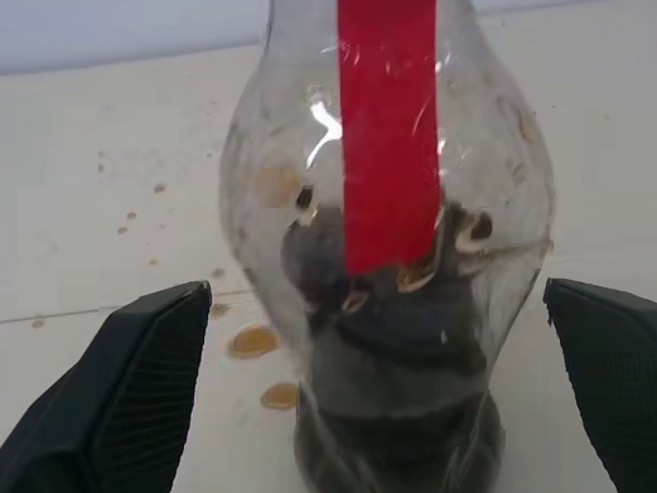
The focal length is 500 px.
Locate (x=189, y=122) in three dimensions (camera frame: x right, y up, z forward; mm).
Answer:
(-107, 96, 386)

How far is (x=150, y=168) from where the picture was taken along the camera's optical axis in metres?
0.336

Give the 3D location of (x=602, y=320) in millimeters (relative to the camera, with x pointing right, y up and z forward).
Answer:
(46, -13, 82)

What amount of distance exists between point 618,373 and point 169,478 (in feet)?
0.237

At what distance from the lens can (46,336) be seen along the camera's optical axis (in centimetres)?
22.6

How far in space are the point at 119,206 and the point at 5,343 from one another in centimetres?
10.5

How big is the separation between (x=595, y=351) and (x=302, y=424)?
0.089 m

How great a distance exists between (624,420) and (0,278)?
0.932 feet

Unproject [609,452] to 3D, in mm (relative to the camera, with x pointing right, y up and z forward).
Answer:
(46, -33, 78)

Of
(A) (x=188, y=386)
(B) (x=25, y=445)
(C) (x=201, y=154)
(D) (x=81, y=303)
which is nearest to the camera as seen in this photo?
(B) (x=25, y=445)

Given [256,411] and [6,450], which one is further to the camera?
[256,411]

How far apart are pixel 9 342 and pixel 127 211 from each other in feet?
0.324

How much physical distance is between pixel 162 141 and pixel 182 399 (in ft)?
1.036

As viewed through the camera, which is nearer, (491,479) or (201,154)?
(491,479)

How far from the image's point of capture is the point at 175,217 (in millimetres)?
284

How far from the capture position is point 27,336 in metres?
0.227

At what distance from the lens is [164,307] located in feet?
0.268

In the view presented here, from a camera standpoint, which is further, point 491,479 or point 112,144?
point 112,144

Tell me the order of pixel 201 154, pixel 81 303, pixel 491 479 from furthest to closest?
1. pixel 201 154
2. pixel 81 303
3. pixel 491 479

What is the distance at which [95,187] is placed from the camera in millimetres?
325

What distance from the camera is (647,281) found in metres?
0.194

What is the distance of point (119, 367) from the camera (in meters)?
0.066

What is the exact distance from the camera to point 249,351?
203mm
